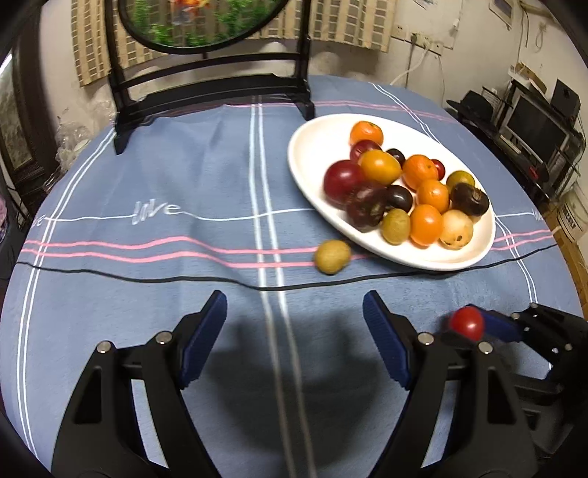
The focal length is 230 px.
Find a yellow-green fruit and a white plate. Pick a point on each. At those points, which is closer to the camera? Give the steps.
Yellow-green fruit: at (333, 254), depth ≈ 16.2 cm
White plate: at (319, 143), depth ≈ 25.7 cm
Depths: 16.2 < 25.7
Closer to the camera: yellow-green fruit
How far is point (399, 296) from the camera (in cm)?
16.2
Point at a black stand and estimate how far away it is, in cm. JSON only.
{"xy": [294, 86], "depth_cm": 34.8}
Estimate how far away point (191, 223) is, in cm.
18.6
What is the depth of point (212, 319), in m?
0.09
